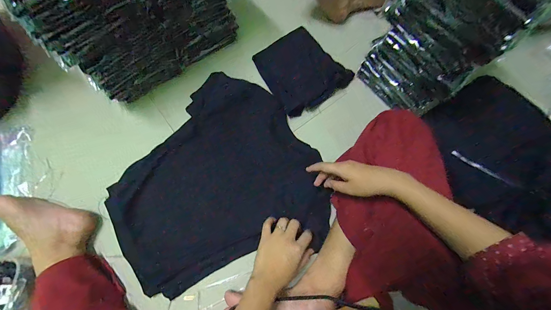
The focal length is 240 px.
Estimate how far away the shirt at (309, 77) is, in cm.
60.7
